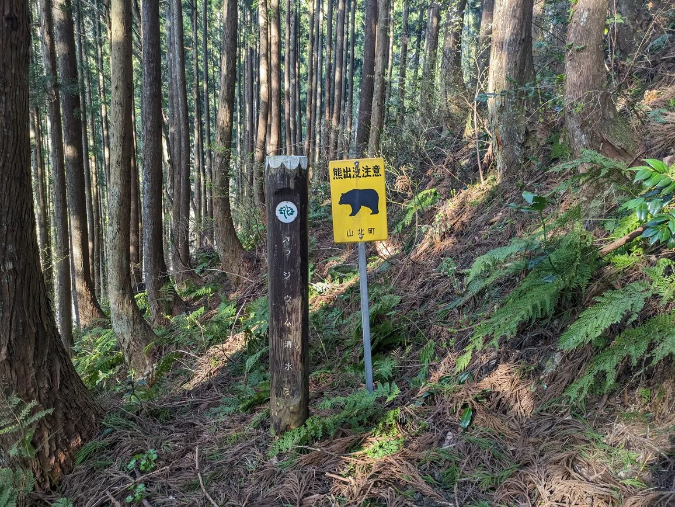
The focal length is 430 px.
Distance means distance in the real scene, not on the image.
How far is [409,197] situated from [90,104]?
38.8ft

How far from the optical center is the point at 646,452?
7.59ft

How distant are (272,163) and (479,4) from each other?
28.0 m

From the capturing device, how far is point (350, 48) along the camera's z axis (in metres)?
29.6

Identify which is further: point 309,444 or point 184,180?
point 184,180

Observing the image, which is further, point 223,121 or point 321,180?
point 321,180

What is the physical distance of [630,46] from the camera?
6.41 m

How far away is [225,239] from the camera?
348 inches

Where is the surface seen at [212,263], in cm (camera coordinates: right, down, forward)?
(-318, 26, 1088)

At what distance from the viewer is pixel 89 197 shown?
14.5 meters

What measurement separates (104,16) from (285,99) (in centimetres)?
999

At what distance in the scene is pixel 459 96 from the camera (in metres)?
7.75

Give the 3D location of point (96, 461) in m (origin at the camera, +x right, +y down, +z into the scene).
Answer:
(-1.93, 1.67, 3.41)

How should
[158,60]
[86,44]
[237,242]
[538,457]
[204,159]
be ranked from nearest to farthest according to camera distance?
[538,457]
[158,60]
[237,242]
[86,44]
[204,159]

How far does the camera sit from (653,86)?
5.45 metres

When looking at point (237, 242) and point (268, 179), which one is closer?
point (268, 179)

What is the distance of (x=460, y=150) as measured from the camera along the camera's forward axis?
775 cm

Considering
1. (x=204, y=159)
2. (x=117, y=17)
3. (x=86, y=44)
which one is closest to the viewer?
(x=117, y=17)

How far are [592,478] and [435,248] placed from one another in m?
3.71

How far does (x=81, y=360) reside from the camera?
304 inches

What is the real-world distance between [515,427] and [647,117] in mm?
3787

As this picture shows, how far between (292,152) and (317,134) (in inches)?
262

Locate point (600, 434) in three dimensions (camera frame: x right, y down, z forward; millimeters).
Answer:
(1572, 1080, 2549)
